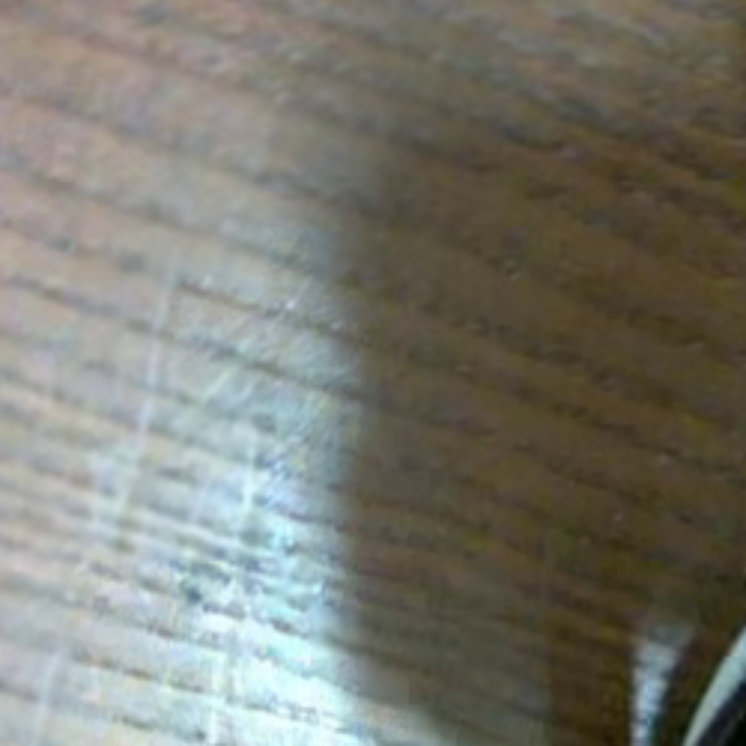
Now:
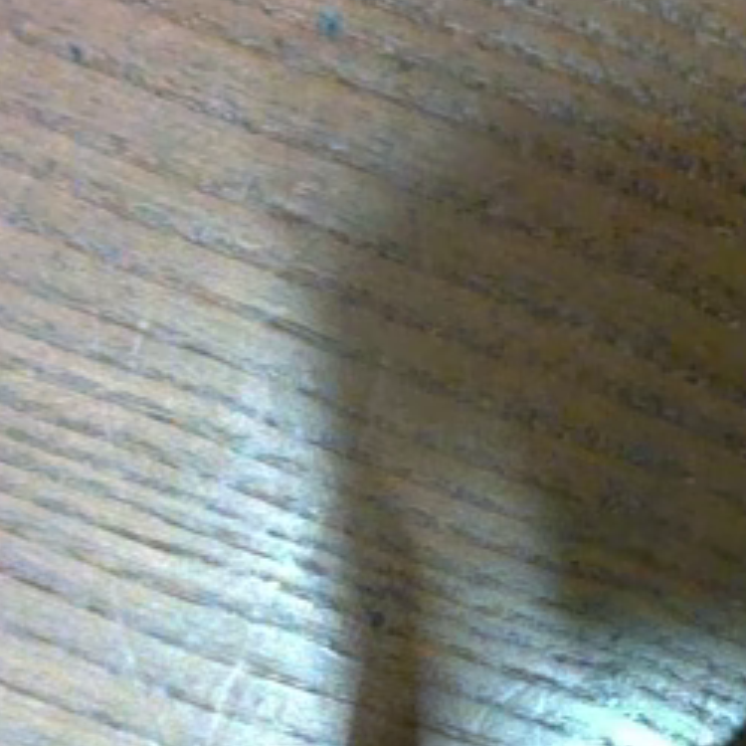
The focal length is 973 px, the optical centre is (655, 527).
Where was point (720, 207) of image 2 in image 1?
[490, 148]
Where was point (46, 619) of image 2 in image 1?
out of view
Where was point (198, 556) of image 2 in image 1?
[1, 540]
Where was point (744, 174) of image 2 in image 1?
[510, 112]
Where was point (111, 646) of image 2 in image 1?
out of view
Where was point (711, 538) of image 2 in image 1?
[520, 496]
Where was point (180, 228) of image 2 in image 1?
out of view
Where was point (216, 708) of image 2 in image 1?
[39, 697]
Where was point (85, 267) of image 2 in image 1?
out of view
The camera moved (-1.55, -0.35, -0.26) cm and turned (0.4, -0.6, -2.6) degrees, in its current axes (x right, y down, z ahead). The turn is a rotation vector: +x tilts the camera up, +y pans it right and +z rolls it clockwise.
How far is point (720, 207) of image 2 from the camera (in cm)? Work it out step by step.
Match in image 1: (490, 148)
Lens distortion: small
Without the rotation = (490, 148) rotated by (-0.4, 0.6, 2.6) degrees = (518, 150)
Shift in x = 518 - 720 = -202 px
Pixels from centre = 518 - 655 = -137 px
Depth = (focal length * move right - pixels from centre * move ahead) / shift = (973 * (-1.55) - (-137) * (-0.26)) / (-202) = (-1508.15 - 35.62) / (-202) = -1543.77 / (-202) = 7.6 cm
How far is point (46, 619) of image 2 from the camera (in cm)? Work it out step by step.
Match in image 1: out of view, so can't triangulate
Depth by eye ≈ 9.3 cm
